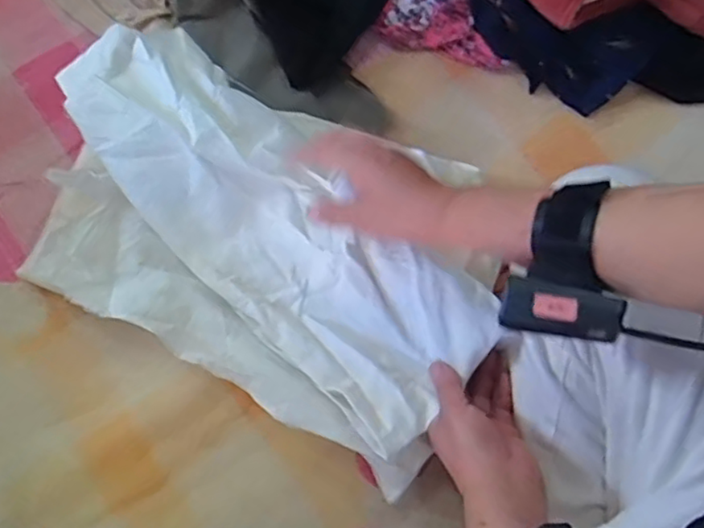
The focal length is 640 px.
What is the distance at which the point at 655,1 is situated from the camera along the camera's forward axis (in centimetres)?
65.1

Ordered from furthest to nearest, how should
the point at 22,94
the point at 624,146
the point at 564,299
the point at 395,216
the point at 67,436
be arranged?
the point at 624,146
the point at 22,94
the point at 67,436
the point at 395,216
the point at 564,299

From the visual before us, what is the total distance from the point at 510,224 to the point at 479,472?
0.170 m

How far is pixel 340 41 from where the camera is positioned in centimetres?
66.5

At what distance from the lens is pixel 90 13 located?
0.649 m

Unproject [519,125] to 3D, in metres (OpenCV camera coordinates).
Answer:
(0.172, -0.144, 0.678)

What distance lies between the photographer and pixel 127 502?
52.4 centimetres

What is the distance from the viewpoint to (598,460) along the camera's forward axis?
49.9cm

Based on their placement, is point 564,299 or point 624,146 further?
point 624,146

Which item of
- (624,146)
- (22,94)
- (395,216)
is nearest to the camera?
(395,216)

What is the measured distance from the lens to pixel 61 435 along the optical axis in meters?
0.538

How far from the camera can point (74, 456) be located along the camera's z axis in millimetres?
534

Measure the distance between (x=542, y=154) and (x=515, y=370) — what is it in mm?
257

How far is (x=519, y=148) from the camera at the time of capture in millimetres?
672

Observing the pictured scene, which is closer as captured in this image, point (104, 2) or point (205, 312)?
point (205, 312)

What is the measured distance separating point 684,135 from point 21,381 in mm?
702

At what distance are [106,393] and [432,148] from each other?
398mm

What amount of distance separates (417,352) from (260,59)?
13.20 inches

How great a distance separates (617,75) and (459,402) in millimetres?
410

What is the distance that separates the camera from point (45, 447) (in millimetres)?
533

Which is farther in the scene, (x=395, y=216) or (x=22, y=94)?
(x=22, y=94)

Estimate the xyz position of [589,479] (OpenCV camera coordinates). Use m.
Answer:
(0.180, 0.164, 0.504)

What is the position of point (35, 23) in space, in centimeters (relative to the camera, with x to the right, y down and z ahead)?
(-33.5, -25.5, 64.6)
